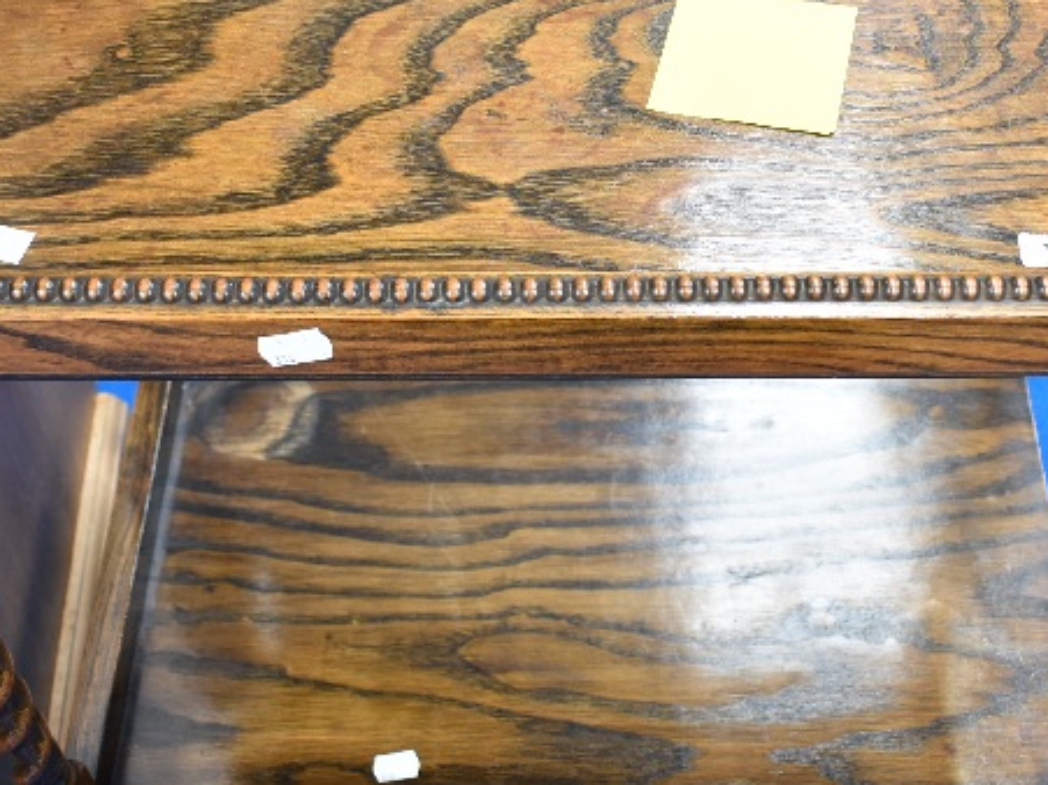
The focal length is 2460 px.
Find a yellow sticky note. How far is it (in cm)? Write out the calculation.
Position in the image: (756, 61)
Edges: (658, 61), (849, 61)
Size in the image = 849 − 658 = 191 px
Actual size ≈ 7.2 cm
Depth = focal length × actual size / size in the image = 2460 × 7.2 / 191 = 92.7 cm
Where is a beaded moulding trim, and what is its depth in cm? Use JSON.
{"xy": [561, 296], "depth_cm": 82.6}
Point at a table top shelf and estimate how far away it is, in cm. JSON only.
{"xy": [512, 42], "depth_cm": 94.0}
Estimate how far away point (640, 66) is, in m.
0.929
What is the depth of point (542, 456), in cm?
126.7
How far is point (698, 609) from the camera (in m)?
1.200
